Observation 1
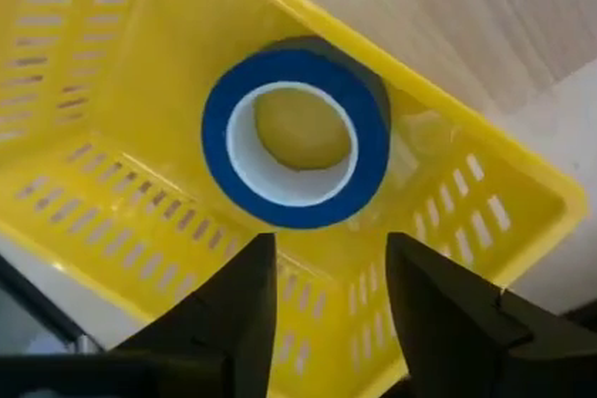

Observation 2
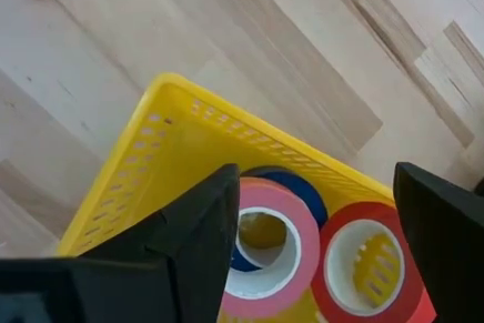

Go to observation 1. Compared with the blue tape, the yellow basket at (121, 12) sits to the left in the photo.
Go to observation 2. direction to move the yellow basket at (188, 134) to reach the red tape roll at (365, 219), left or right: right
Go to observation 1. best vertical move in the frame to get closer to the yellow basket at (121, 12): up
